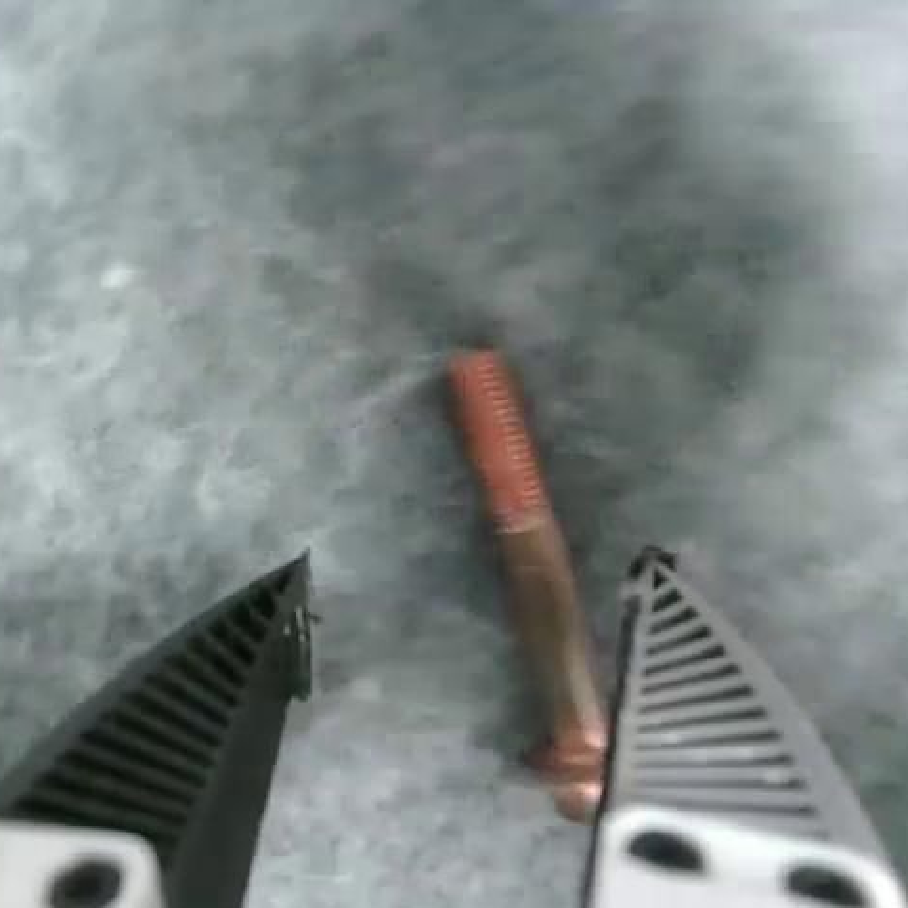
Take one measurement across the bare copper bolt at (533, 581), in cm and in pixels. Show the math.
Actual size: about 7.5 cm
Endpoints: (483, 349), (584, 816)
Apparent size = sqrt((584 - 483)^2 + (816 - 349)^2) = 478 px
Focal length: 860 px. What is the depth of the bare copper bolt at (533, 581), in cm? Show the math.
Distance = focal length * actual size / apparent size = 860 * 7.5 / 478 = 13.5 cm
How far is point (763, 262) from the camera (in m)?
0.14
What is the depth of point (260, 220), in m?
0.14
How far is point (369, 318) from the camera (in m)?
0.14
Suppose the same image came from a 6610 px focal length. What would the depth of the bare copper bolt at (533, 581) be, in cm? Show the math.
Distance = focal length * actual size / apparent size = 6610 * 7.5 / 478 = 103.7 cm
